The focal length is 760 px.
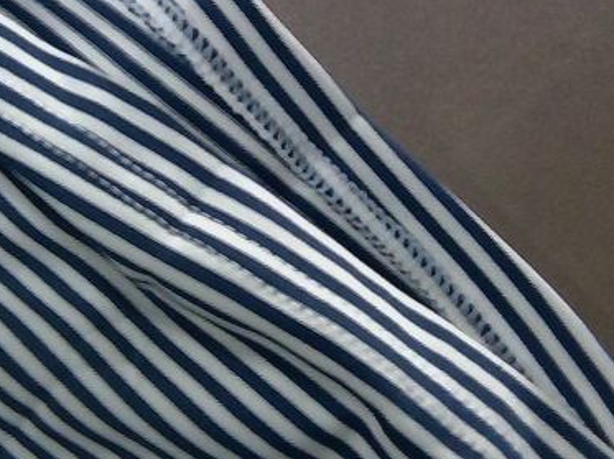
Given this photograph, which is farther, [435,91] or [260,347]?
[435,91]

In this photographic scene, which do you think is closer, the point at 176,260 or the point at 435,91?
the point at 176,260

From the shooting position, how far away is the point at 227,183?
156 mm

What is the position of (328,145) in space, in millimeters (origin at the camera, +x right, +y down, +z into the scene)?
(5, -18, 165)

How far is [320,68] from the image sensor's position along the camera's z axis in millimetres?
167

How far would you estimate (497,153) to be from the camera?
174 mm

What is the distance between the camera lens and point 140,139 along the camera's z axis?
0.517 ft

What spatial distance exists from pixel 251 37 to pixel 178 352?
7.0 centimetres

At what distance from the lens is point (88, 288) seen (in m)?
0.160

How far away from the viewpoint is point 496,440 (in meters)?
0.144

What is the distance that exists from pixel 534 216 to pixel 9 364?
0.381 feet

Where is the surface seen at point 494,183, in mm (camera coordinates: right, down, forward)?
(42, -10, 173)

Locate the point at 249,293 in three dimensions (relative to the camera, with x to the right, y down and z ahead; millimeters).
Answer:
(-11, 12, 149)

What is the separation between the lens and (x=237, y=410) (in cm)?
15.1

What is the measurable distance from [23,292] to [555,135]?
12.2 cm

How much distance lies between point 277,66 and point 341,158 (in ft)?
0.082

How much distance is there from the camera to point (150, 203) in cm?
15.3

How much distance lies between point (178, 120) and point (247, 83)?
17 mm

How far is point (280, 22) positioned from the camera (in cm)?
18.3

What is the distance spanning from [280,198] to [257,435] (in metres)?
0.049
